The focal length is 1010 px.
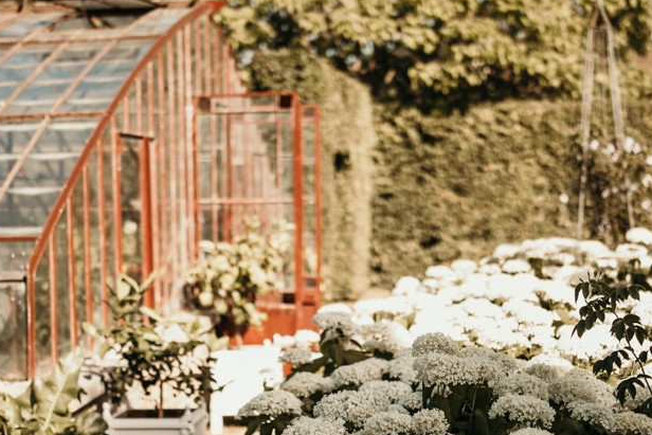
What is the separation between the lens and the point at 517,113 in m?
15.2

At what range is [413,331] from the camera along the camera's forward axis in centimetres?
575

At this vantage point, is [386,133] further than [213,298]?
Yes

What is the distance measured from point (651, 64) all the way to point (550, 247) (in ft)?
83.6

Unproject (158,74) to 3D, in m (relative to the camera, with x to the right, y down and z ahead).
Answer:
(-1.65, -1.41, 10.03)

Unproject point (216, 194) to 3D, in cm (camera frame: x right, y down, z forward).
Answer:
(-124, -26, 1143)

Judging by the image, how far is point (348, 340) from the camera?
517 cm

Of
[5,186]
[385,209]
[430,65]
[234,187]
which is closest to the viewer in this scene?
[5,186]

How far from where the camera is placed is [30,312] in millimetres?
6923

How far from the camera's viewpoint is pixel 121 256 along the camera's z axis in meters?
8.88

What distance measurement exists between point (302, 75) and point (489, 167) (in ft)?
10.8

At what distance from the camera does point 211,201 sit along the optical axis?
1120 centimetres

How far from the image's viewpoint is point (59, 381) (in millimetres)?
5818

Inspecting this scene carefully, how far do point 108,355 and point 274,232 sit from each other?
4.27m

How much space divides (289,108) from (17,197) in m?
4.80

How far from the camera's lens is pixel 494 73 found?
20.6 meters

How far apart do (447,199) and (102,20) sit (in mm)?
6358

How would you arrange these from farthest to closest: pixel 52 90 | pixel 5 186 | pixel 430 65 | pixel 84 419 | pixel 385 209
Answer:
1. pixel 430 65
2. pixel 385 209
3. pixel 52 90
4. pixel 5 186
5. pixel 84 419

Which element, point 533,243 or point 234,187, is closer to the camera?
point 533,243

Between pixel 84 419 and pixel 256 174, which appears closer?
pixel 84 419

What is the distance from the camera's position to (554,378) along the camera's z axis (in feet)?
12.6

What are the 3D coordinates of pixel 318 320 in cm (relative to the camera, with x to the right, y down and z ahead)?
(-4, 54, 530)

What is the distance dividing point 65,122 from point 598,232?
7721mm
